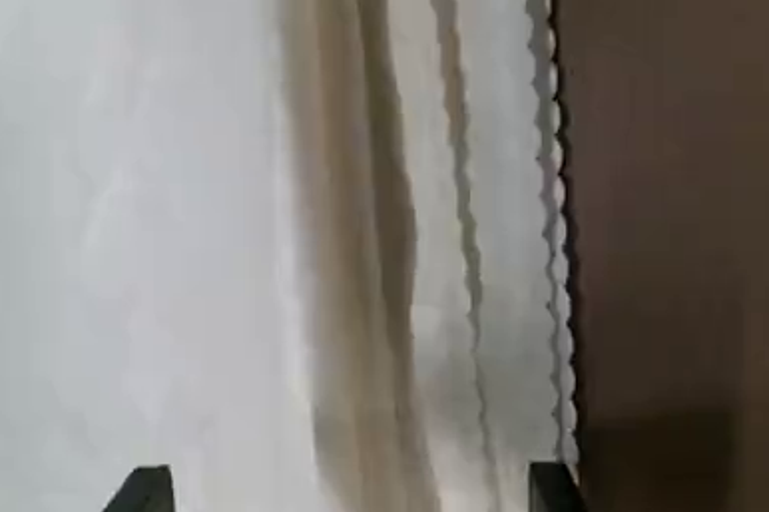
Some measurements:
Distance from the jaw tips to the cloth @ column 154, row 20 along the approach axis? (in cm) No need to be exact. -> ~5 centimeters
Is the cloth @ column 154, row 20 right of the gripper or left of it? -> left
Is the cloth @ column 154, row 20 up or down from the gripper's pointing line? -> up
